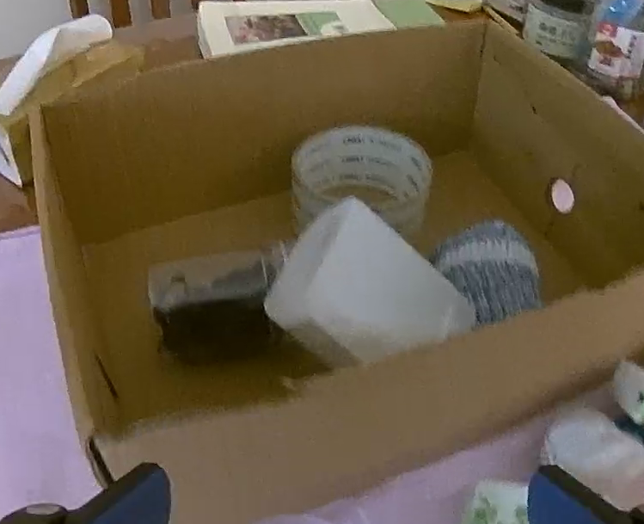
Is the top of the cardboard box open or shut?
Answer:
The top of the cardboard box is open.
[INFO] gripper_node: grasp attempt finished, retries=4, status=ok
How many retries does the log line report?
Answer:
4 retries
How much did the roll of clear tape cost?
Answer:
I can't tell from the photo what the tape cost.
What's the camera's distance to the dark jar near <210, 297>? Round it.
Answer:
About 12 inches.
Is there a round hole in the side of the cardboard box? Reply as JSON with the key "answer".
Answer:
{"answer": "yes"}
Checking: how far is the grey knitted roll near <487, 269> from my camera right now? Round it.
Answer:
Roughly 13 inches.
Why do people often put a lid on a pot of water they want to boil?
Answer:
A lid keeps heat in, so the water boils sooner.
